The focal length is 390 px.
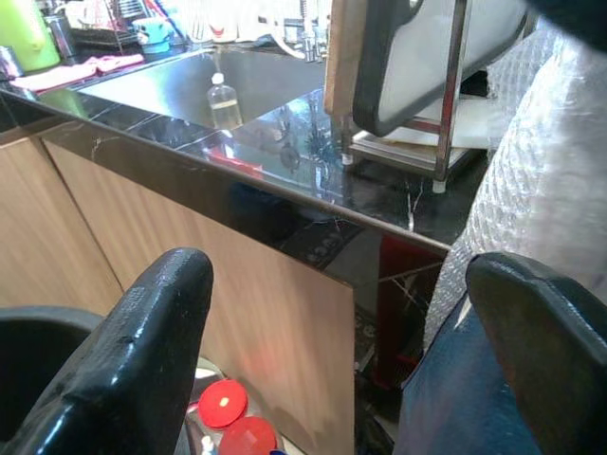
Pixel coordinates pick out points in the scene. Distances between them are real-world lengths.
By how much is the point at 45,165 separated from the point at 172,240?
58.2 centimetres

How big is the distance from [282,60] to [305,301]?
697 millimetres

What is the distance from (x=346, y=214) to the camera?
1.235 ft

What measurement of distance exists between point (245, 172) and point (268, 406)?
0.644 metres

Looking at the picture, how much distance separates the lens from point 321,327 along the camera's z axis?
1.853 feet

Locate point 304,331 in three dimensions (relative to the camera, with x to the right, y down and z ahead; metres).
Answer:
(-0.003, 0.165, 0.607)

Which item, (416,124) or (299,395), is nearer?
(416,124)

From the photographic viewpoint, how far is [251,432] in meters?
0.809

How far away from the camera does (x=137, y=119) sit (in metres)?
0.665

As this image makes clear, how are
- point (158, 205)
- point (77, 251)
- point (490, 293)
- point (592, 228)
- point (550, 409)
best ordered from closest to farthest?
point (550, 409), point (490, 293), point (592, 228), point (158, 205), point (77, 251)

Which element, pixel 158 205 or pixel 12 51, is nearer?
pixel 158 205

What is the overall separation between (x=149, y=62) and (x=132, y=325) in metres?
1.157

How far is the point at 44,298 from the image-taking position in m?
1.092

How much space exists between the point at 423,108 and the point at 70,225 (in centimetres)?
111.9

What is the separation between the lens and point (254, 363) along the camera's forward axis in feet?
2.705

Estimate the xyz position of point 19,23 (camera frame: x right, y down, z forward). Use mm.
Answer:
(-777, -552, 1038)

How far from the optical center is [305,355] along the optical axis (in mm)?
659

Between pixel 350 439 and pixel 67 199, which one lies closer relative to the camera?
pixel 350 439

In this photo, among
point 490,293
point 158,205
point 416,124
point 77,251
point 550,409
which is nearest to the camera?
point 550,409

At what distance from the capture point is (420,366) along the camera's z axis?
326 mm

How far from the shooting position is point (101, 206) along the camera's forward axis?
0.893m

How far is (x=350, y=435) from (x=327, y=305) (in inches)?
14.53

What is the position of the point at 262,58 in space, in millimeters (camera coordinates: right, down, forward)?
(-121, -457, 1038)
